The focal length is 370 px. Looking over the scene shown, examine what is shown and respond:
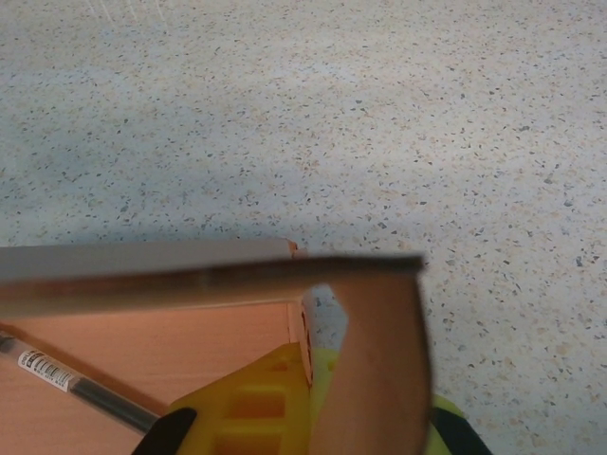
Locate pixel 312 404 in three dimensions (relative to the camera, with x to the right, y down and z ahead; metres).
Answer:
(0.001, 0.031, 0.065)

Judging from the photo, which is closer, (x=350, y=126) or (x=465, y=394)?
(x=465, y=394)

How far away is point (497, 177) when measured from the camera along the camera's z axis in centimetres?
21.6

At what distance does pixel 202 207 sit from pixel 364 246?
0.098 metres

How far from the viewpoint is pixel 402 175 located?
22.2 centimetres

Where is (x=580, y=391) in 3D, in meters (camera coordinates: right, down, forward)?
(0.114, 0.066, 0.152)

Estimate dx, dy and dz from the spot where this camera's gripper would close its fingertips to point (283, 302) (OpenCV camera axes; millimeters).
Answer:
(-11, -2, 77)

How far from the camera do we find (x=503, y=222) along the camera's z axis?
0.654ft

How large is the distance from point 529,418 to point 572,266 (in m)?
0.079

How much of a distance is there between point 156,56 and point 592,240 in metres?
0.341

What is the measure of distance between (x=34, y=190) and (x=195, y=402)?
24.1 cm

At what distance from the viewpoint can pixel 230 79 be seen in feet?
0.949

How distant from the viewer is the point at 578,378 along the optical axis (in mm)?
154

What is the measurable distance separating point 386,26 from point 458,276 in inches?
9.32

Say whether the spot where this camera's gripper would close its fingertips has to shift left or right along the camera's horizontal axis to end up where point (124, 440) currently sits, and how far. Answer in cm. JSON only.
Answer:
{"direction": "left", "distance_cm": 7.5}

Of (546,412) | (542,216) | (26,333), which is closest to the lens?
(546,412)

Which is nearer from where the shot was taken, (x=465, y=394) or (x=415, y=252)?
(x=465, y=394)

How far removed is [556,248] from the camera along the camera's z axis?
0.188 metres

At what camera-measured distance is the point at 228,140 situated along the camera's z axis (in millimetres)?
251

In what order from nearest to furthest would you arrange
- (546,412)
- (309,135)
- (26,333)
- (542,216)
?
(546,412) → (26,333) → (542,216) → (309,135)

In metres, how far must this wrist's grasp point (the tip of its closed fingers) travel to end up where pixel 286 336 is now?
0.077

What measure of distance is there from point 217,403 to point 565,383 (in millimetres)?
156

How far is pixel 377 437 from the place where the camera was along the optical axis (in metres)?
0.059

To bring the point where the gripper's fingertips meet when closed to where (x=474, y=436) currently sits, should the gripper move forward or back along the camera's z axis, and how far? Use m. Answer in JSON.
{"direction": "back", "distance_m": 0.038}

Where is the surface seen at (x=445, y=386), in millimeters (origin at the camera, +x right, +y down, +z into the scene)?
(60, 66, 157)

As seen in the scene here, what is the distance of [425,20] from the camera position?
0.314 metres

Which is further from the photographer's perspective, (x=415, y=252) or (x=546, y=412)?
(x=415, y=252)
